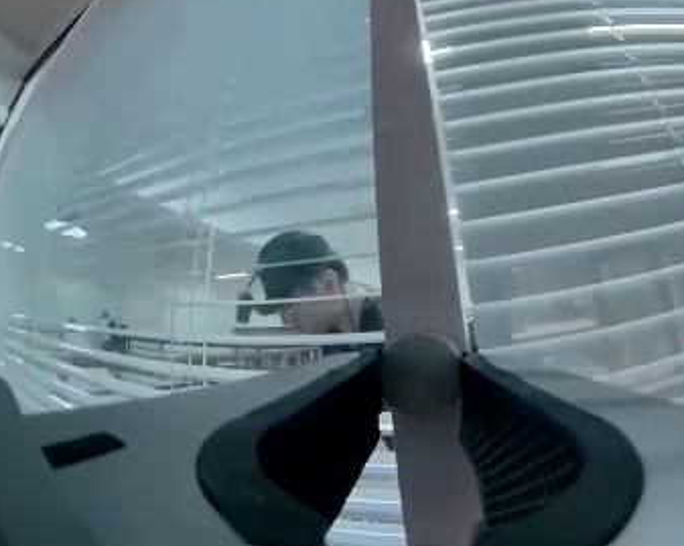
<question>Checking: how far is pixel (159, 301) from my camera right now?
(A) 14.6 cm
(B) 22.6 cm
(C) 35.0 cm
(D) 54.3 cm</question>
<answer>B</answer>
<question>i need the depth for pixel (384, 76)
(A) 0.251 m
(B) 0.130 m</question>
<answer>B</answer>
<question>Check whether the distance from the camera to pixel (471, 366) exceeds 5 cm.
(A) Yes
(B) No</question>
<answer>A</answer>
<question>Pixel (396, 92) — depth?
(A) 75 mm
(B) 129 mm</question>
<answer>B</answer>
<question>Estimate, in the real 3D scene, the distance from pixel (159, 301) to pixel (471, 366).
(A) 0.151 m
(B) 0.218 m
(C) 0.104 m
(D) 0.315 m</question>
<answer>B</answer>
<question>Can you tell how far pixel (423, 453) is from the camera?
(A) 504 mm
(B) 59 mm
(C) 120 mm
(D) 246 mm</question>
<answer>C</answer>
